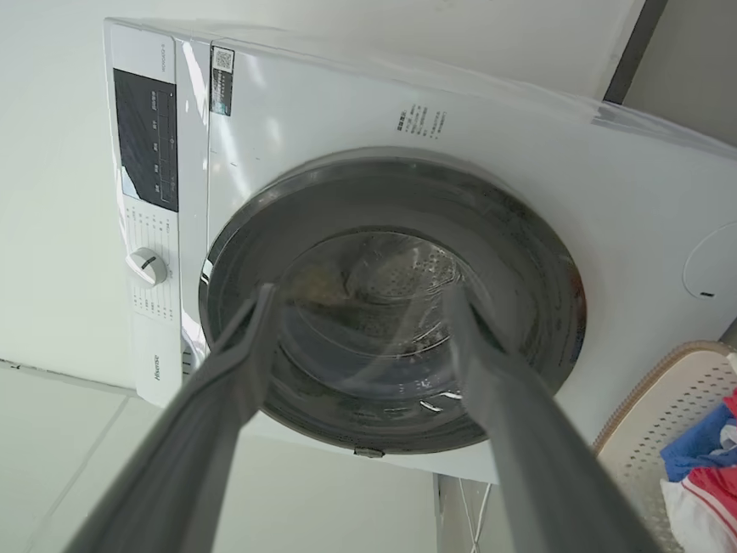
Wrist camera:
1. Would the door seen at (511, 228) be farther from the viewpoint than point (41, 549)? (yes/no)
No
